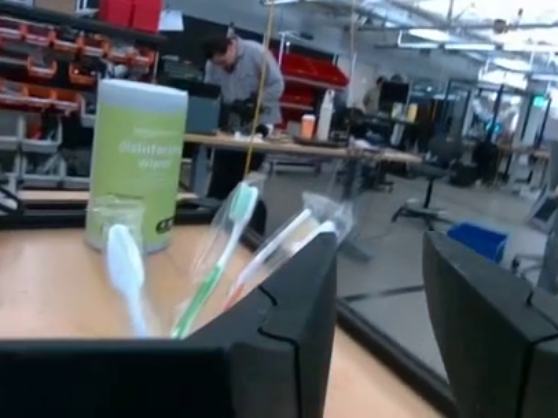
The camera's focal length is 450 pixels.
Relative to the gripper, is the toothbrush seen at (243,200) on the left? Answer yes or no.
yes
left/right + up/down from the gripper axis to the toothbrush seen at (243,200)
left: 0.080 m, then down: 0.081 m
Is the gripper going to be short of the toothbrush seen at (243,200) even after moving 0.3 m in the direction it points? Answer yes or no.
no
